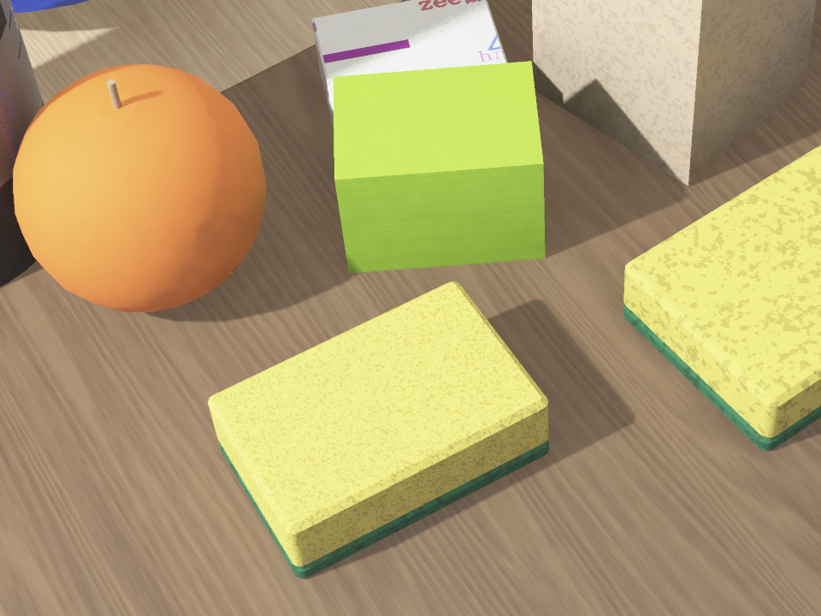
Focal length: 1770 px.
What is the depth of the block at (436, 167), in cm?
55.0
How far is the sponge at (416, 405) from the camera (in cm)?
52.3
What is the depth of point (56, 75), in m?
0.660
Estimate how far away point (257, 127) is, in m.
0.637
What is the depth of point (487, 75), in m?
0.579
